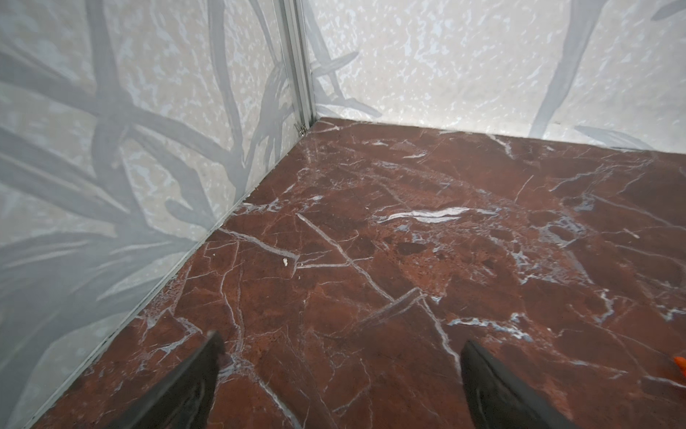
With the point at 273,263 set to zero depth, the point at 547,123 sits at thirteen centimetres.
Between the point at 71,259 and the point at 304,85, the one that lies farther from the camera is the point at 304,85.
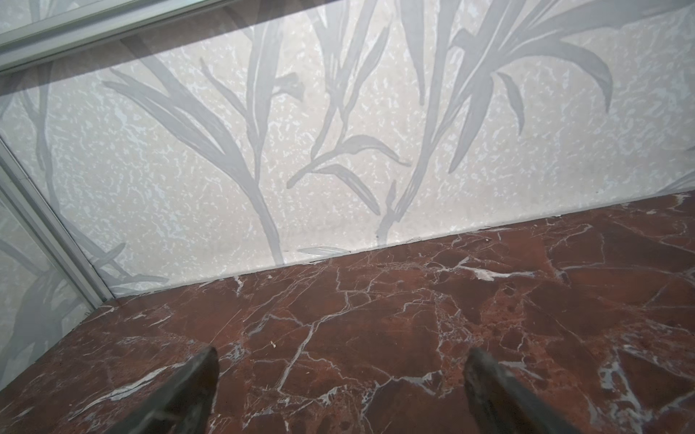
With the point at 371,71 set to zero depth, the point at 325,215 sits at nine centimetres.
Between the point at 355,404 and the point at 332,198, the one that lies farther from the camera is the point at 332,198.
